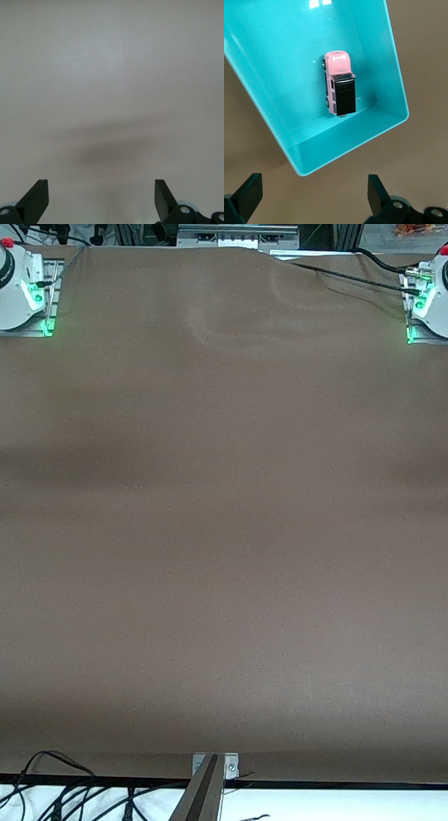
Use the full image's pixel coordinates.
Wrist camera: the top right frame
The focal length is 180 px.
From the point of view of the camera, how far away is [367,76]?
40.8cm

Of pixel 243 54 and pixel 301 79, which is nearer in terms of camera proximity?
pixel 243 54

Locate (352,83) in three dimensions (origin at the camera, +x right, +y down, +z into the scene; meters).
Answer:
(0.032, -0.054, 0.349)

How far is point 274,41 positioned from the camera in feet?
1.070

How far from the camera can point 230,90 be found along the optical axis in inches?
12.80

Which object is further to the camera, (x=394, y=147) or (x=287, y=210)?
(x=394, y=147)

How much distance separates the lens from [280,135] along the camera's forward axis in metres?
0.309

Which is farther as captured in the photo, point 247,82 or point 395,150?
point 395,150

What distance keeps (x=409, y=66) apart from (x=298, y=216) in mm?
472

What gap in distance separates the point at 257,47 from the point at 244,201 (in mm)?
281

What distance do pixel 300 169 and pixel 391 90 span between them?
0.229 m

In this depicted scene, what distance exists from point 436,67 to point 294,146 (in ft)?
1.352

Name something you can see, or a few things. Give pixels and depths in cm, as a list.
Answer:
- pink jeep toy (338, 83): 34.1 cm
- turquoise bin (389, 70): 33.8 cm

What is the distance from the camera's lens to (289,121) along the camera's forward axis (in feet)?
1.254

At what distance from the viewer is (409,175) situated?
1.872 ft

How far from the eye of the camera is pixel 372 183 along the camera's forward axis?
0.134 metres

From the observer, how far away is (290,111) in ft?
1.235

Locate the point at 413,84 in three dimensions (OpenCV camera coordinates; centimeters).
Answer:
(19.9, -7.0, 47.1)
